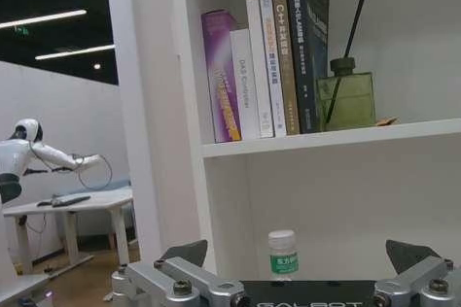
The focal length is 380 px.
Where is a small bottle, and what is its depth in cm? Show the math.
Pixel: (283, 255)
Edge pixels: (270, 256), (297, 254)
Size in pixels = √((297 − 270)² + (256 − 254)²) = 27 px
Physical size ≈ 3.8 cm
Depth = focal length × physical size ÷ size in pixels = 380 × 3.8 ÷ 27 = 53.5 cm
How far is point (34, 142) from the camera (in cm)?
273.9
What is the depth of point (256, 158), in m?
0.774
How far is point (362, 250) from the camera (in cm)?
75.6
